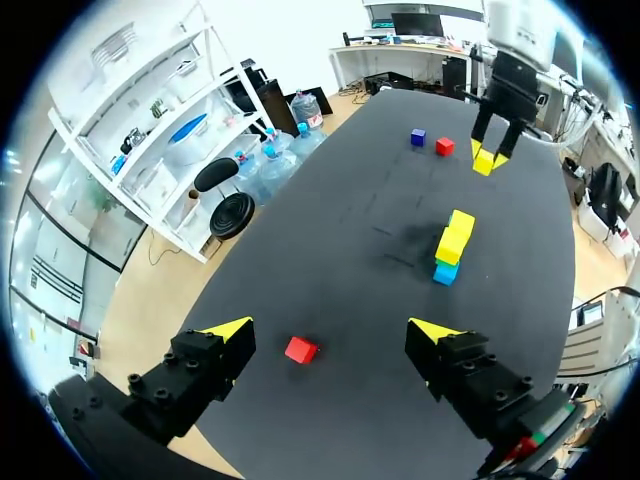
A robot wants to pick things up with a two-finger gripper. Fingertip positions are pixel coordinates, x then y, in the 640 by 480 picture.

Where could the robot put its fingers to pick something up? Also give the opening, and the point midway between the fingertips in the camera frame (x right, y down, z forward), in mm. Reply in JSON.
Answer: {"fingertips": [[282, 350], [327, 348]], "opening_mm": 72, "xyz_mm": [-37, 154, 278]}

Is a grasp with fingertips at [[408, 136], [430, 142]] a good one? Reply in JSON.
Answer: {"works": true}

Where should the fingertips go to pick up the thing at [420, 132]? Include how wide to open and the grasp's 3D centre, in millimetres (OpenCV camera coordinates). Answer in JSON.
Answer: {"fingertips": [[408, 137], [428, 142]], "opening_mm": 52, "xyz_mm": [217, -253, 433]}

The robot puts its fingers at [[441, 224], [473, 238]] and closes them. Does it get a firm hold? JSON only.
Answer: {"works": true}

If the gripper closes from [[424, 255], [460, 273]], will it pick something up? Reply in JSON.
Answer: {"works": true}

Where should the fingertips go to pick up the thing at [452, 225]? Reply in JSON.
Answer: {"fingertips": [[434, 235], [469, 252]]}

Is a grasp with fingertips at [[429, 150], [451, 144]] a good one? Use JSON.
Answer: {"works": true}

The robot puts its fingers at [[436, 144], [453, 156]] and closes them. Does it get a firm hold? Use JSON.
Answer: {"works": true}

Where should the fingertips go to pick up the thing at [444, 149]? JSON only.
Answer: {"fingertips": [[429, 144], [459, 155]]}

